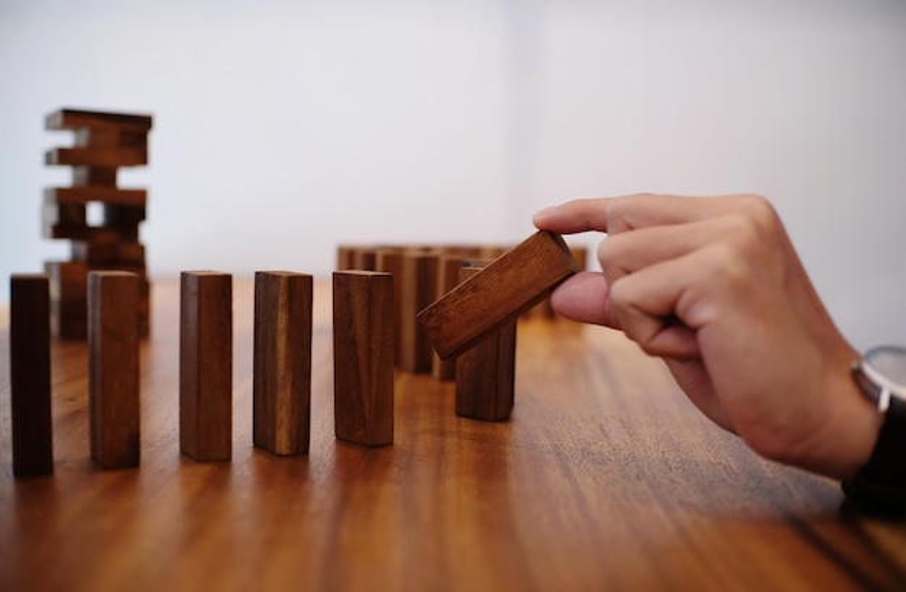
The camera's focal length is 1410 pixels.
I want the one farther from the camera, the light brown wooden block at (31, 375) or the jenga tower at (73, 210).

the jenga tower

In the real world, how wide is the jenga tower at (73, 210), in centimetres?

6.9 cm

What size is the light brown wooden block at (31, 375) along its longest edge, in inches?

3.0 in

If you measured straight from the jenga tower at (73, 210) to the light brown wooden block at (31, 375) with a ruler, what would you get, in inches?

18.2 in

